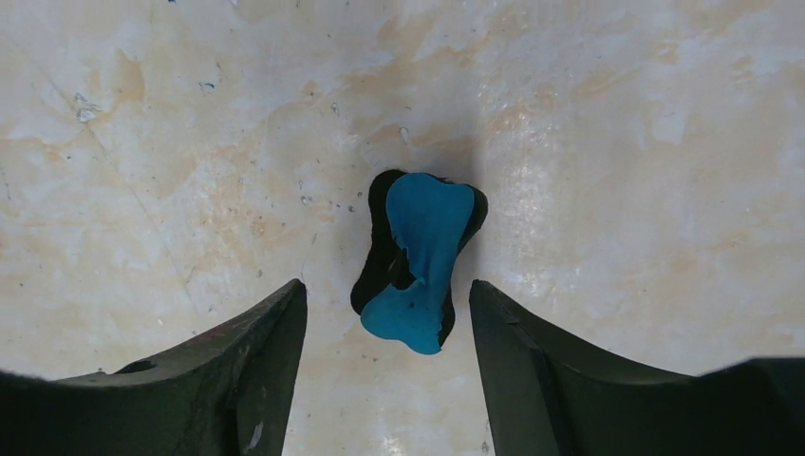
Q1. Looking down the gripper's axis, how far ahead of the tips is the eraser at <418, 256>?
A1. 1.5 cm

Q2. How far should the hand move laterally to line up with the eraser at <418, 256>?
A2. right by 1.0 cm

